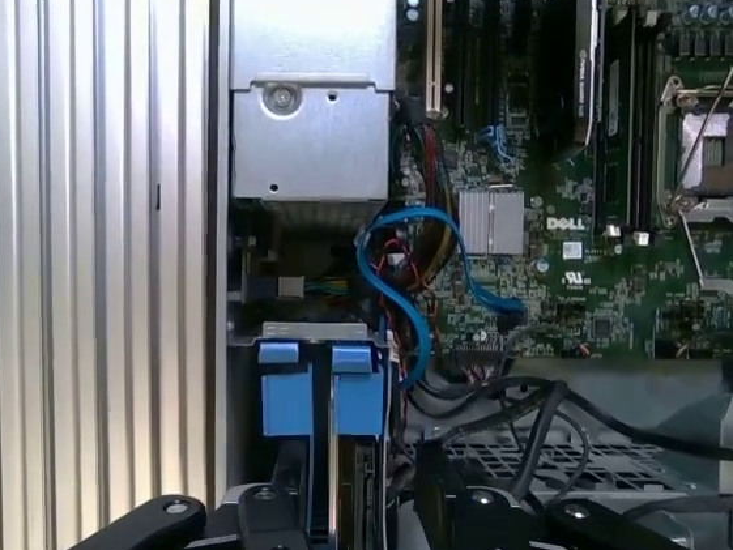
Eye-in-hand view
Operator: Tell me how wide the blue carrier bracket at <359, 378> is.
1) 1.1cm
2) 7.8cm
3) 4.0cm
4) 2.1cm
Robot: 4
Operator: Ranking the motherboard at <609, 234> and the blue carrier bracket at <359, 378> by distance from the camera, which comes out farther?
1) the motherboard
2) the blue carrier bracket
Robot: 1
Operator: Compute the real length of the blue carrier bracket at <359, 378>.
1) 14.8cm
2) 3.8cm
3) 7.5cm
Robot: 2
Operator: Estimate the true distance between the blue carrier bracket at <359, 378> and the motherboard at <609, 234>.
1) 35.4cm
2) 22.7cm
Robot: 2
